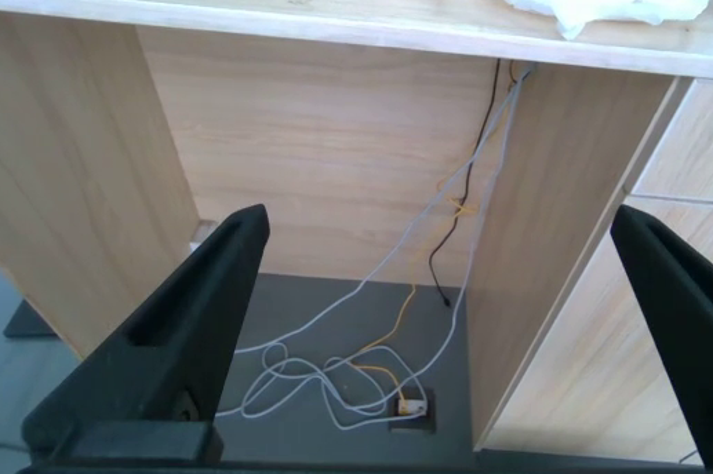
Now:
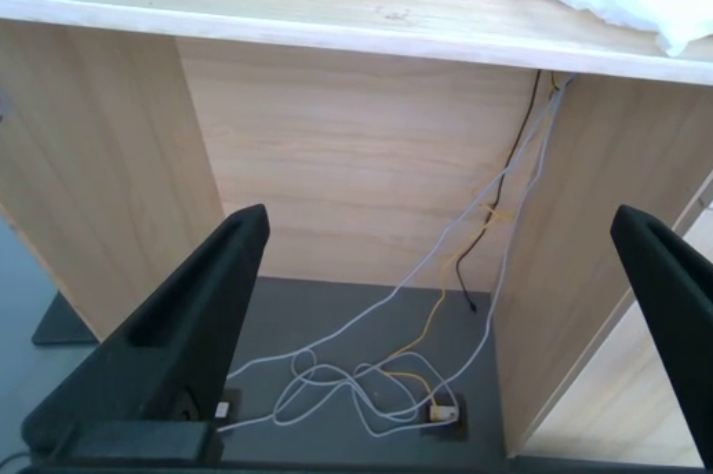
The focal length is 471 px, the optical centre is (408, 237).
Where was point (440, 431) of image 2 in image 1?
[408, 425]
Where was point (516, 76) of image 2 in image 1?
[476, 68]
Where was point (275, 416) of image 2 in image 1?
[243, 409]
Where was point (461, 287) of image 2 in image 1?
[434, 282]
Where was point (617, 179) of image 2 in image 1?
[561, 170]
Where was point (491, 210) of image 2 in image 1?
[458, 204]
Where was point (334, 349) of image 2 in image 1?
[303, 342]
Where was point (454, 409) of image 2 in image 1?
[422, 403]
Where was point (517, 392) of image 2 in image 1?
[482, 385]
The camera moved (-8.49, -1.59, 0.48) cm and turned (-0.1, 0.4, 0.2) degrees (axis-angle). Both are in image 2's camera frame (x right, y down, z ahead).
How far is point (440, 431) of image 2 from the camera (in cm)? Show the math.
In image 1: (408, 425)
Lens distortion: small
With the camera's turn undone = (408, 425) rotated by (0.1, -0.4, -0.2) degrees = (405, 424)
Parallax in x = 405 − 440 = -35 px
Pixels from centre = 405 − 408 = -3 px
Depth = (focal length × move right − pixels from centre × move ahead) ÷ parallax = (471 × (-8.49) − (-3) × 0.48) ÷ (-35) = (-3998.79 − (-1.44)) ÷ (-35) = -3997.35 ÷ (-35) = 114.2 cm
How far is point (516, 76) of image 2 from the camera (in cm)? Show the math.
In image 1: (476, 68)
Lens distortion: small
With the camera's turn undone = (476, 68) rotated by (0.1, -0.4, -0.2) degrees = (472, 67)
Parallax in x = 472 − 516 = -44 px
Pixels from centre = 472 − 408 = 64 px
Depth = (focal length × move right − pixels from centre × move ahead) ÷ parallax = (471 × (-8.49) − 64 × 0.48) ÷ (-44) = (-3998.79 − 30.72) ÷ (-44) = -4029.51 ÷ (-44) = 91.6 cm
